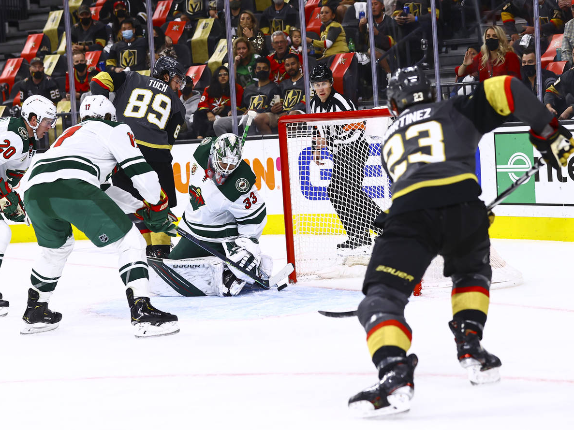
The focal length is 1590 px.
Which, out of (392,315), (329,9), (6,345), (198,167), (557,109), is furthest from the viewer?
(329,9)

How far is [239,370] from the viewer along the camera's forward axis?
5383 millimetres

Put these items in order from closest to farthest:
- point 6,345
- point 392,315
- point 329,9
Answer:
point 392,315, point 6,345, point 329,9

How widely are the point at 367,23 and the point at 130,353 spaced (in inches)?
293

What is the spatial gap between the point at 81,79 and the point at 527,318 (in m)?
11.0

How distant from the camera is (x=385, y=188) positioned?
9.19 meters

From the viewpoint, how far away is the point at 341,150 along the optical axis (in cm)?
966

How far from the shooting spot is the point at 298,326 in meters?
6.72

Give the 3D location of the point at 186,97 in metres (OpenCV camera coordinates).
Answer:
(-0.96, -1.11, 15.10)

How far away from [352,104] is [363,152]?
4.63ft

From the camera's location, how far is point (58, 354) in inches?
243

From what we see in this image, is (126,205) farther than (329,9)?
No

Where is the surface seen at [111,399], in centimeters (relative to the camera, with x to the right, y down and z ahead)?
(-53, 56, 483)

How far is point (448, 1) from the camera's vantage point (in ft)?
40.5

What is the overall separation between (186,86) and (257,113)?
1.45 meters

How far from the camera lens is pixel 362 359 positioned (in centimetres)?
552

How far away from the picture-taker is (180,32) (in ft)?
54.6

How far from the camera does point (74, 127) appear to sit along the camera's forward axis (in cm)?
679

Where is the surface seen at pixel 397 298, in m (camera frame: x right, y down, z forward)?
(0.30, 0.22, 4.24)

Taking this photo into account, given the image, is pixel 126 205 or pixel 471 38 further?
pixel 471 38

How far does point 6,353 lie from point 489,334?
74.7 inches

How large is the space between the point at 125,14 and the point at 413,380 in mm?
14609

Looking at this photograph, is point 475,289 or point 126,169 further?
point 126,169
